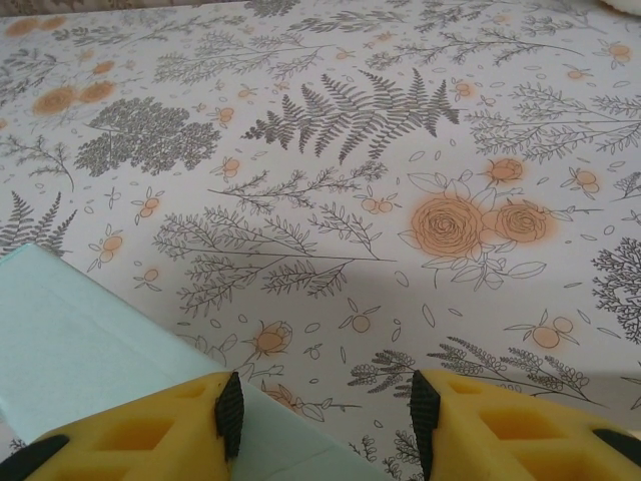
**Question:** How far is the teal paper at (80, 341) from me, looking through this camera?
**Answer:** 4.5 inches

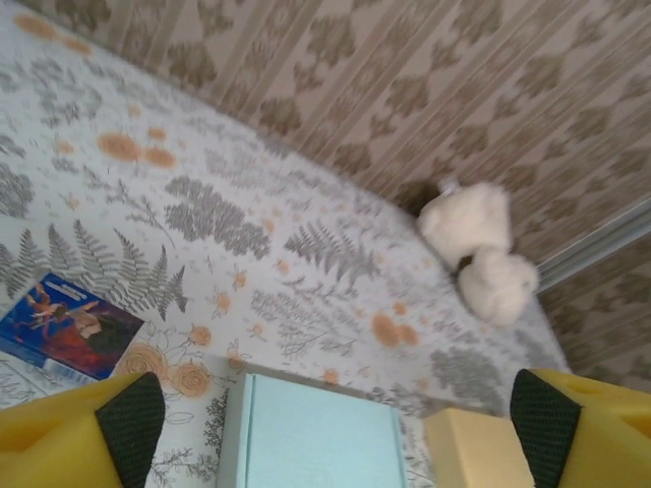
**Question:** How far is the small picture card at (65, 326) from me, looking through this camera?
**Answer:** 10.2 inches

